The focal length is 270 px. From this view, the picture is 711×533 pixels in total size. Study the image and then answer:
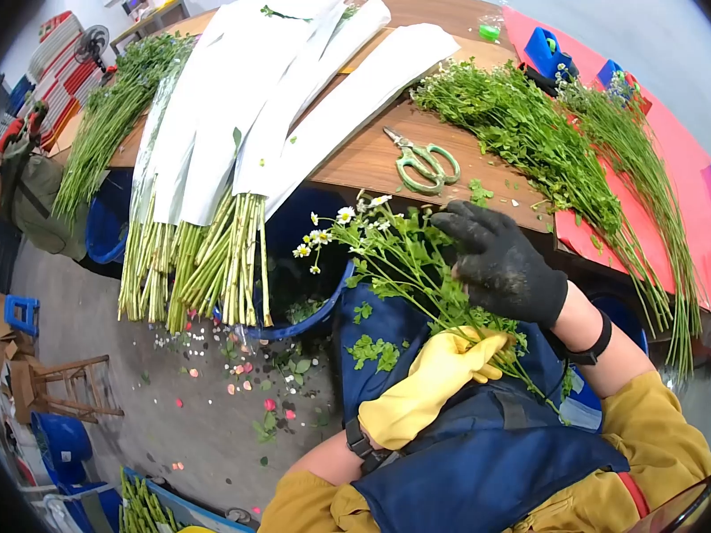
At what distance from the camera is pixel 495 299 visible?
0.251 m

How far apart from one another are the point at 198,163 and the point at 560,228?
0.587 metres

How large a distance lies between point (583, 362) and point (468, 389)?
17.2 centimetres

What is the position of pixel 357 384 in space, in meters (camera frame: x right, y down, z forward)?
(0.002, 0.209, 0.450)

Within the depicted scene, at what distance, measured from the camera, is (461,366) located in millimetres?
281

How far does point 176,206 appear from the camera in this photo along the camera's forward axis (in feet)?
1.305

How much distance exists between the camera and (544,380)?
376 millimetres

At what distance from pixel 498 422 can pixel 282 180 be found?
0.443m

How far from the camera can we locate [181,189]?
1.288 feet

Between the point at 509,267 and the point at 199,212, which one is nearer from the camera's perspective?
the point at 509,267

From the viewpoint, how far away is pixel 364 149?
43.5 cm

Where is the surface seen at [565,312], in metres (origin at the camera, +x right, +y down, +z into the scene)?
(0.207, 0.047, 0.209)

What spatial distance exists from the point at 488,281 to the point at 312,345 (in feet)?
3.046

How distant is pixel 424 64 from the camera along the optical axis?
428mm

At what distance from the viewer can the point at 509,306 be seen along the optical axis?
9.31 inches

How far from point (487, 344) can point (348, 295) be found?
33.2cm

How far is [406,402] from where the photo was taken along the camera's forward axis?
27.5cm

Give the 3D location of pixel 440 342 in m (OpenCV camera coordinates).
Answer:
(0.100, 0.091, 0.304)

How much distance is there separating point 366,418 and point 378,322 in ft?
0.779
